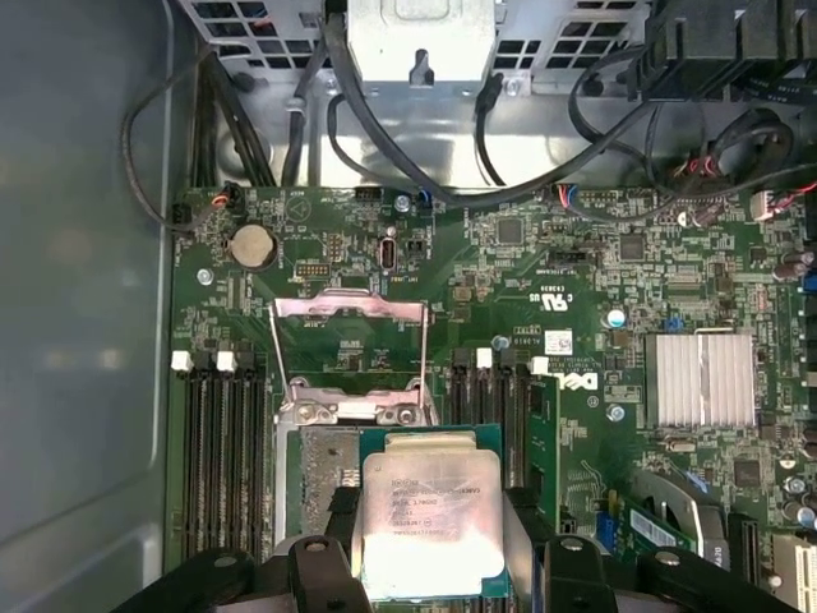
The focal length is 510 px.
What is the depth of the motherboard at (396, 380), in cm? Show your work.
Actual size ≈ 29.5 cm
Endpoints: (172, 375), (807, 390)
Apparent size = √((807 - 172)² + (390 - 375)²) = 635 px
Depth = focal length × actual size / apparent size = 510 × 29.5 / 635 = 23.7 cm
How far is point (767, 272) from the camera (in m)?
0.24
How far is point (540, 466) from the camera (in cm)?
21.3
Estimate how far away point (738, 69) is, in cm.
17.6
